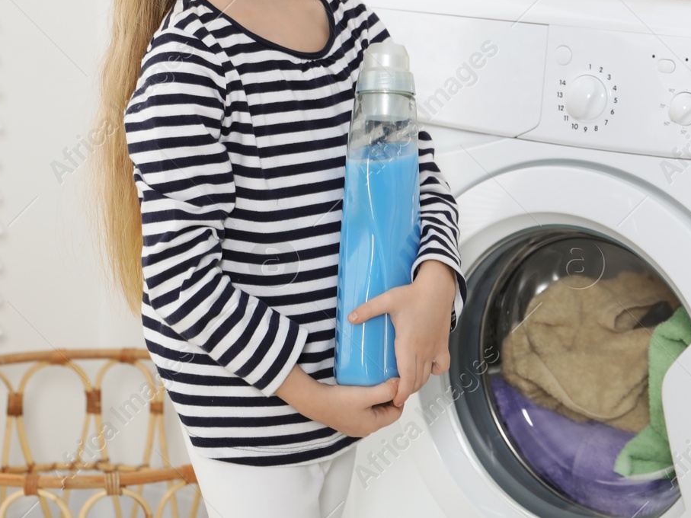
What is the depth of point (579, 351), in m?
3.243
